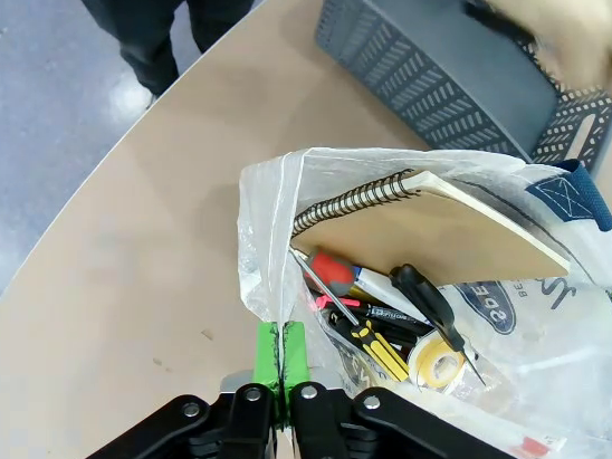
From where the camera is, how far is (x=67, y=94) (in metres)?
1.17

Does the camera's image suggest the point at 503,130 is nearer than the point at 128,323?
Yes

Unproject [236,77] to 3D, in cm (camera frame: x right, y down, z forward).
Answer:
(-6.8, -15.0, 37.7)

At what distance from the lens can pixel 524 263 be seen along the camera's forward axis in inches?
8.57

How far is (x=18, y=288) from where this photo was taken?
0.34 meters

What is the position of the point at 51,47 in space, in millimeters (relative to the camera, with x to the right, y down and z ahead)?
(-905, -661, 1149)

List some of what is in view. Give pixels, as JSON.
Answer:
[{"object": "spiral notebook", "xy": [429, 227]}]

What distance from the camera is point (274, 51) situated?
1.255 feet

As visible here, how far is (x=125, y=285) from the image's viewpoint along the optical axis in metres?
0.36

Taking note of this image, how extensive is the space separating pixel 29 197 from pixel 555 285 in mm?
1442

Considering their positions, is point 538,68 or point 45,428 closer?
point 45,428

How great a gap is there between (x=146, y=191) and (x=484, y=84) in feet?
1.28

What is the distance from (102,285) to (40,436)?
0.673 feet

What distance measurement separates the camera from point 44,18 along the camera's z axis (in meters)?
1.14

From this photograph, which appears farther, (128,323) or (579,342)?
(128,323)

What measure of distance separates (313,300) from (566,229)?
8.40 inches

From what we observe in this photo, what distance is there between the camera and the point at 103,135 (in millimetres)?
1189

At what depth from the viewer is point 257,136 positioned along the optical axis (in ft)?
1.25
